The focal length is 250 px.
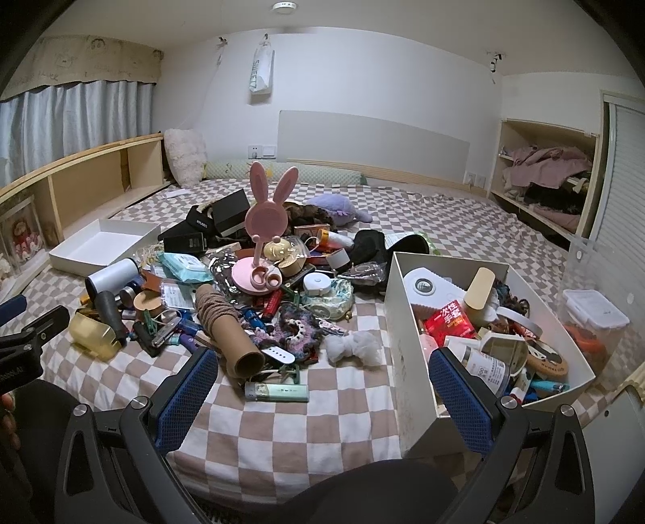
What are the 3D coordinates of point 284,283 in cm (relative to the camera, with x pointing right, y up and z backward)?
(-7.7, -1.1, -46.4)

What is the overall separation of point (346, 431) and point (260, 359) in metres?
0.135

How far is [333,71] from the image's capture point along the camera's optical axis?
0.989m

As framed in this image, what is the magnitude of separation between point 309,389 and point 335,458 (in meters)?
0.098

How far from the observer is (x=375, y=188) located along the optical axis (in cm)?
116.2

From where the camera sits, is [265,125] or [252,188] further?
[265,125]

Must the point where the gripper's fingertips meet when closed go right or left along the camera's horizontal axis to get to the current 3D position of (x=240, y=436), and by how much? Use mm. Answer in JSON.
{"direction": "left", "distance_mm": 95}

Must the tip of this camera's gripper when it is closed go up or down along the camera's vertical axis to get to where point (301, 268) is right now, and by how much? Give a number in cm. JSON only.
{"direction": "up", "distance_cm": 5.3}

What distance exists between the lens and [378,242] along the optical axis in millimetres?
560

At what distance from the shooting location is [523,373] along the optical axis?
21.8 centimetres

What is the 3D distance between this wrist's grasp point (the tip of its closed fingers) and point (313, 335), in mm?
232

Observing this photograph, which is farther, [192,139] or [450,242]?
[192,139]

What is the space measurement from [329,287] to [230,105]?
1.287 meters

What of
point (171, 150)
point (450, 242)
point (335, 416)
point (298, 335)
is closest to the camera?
point (335, 416)

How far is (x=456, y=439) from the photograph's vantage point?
0.606 ft

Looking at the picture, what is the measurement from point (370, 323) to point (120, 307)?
47.5 centimetres

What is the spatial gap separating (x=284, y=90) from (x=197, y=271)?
1.165 meters

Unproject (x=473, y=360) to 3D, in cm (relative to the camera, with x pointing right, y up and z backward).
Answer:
(14.2, -8.0, -19.9)

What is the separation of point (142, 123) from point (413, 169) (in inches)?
65.57

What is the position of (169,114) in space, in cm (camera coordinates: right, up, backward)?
(-95.1, 99.4, -105.5)

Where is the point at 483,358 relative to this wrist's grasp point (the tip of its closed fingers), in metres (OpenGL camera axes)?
(0.155, -0.043, -0.070)

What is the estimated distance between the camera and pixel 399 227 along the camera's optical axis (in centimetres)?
79.4

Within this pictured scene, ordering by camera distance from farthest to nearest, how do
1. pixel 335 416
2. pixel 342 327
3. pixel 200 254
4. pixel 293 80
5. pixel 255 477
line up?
pixel 293 80, pixel 200 254, pixel 342 327, pixel 335 416, pixel 255 477

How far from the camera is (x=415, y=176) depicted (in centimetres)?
131.9

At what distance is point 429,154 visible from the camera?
1.239 meters

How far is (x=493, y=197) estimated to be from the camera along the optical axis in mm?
1310

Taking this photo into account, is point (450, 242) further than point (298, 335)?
Yes
